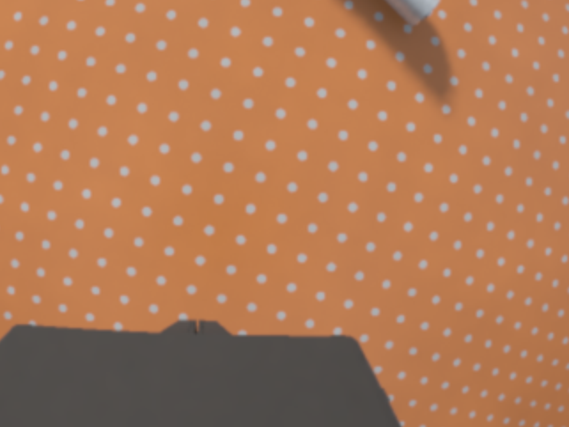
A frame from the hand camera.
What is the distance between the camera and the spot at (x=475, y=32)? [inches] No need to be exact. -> 8 in, roughly.
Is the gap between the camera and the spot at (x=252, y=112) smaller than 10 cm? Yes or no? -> No
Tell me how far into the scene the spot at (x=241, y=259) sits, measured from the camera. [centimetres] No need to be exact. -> Looks like 20 cm.
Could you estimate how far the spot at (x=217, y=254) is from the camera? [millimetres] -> Its depth is about 195 mm.
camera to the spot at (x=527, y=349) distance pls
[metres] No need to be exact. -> Roughly 0.22 m from the viewpoint.
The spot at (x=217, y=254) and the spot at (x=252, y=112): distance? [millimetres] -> About 63 mm.
